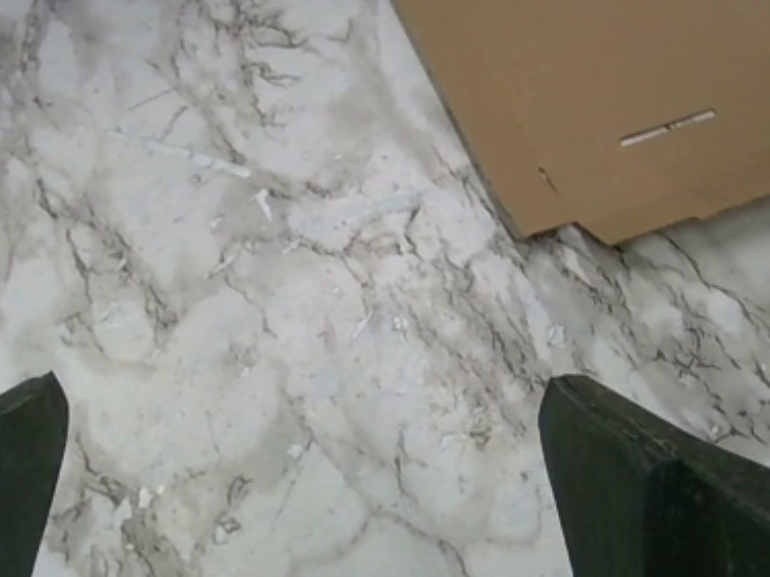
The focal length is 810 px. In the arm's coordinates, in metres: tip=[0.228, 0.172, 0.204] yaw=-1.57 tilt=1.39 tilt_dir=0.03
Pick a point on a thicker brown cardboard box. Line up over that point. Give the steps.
Thicker brown cardboard box: at (619, 5)
Where the gripper would land: (381, 575)
Offset right in the image ~ 0.139 m
Offset up in the image ~ 0.287 m
Image right, in the arm's axes = (cos(yaw), sin(yaw)) = (cos(-1.57), sin(-1.57)) = (0.001, -1.000)
Image up, in the arm's axes = (-sin(yaw), cos(yaw)) = (1.000, 0.001)
Move = offset right * image right + offset up * image up = 0.139 * (0.001, -1.000) + 0.287 * (1.000, 0.001) = (0.287, -0.139) m
New position = tip + move = (0.228, 0.172) + (0.287, -0.139) = (0.515, 0.033) m
Distance to move = sqrt(0.287**2 + (-0.139)**2) = 0.319 m
Already lined up (within 0.02 m)? 0.319 >= 0.02, so no
